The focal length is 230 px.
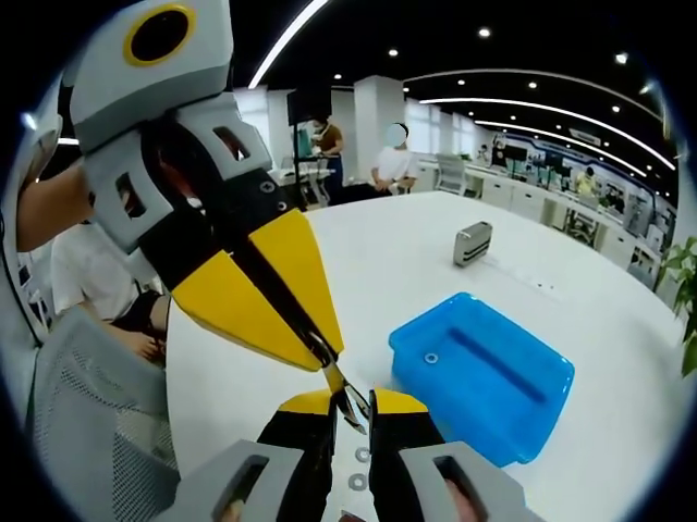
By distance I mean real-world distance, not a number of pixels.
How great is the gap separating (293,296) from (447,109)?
6.176 metres

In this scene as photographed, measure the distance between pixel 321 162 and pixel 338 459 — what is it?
2.349m

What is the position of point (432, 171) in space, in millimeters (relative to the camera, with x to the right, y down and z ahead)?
(1045, -1355, 2590)

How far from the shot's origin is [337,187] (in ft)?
7.552

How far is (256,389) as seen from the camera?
203 millimetres

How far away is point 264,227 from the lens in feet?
0.215

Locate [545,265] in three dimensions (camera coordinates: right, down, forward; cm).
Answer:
(45.4, -2.6, 39.7)

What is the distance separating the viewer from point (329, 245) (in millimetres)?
496

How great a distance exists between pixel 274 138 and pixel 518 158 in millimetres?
4691

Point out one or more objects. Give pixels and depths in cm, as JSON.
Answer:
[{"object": "thin metal tweezers", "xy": [340, 385], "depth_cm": 8.6}, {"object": "container", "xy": [485, 381], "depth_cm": 19.5}]

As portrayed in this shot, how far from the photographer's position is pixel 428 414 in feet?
0.239

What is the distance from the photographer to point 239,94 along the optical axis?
276.7cm

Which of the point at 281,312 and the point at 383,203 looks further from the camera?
the point at 383,203

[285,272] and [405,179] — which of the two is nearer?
[285,272]

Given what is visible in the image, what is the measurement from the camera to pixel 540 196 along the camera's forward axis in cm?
158.4

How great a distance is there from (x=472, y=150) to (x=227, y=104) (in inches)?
261.68

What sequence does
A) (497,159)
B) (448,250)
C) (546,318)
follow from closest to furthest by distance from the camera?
1. (546,318)
2. (448,250)
3. (497,159)

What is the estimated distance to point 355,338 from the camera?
0.266 meters
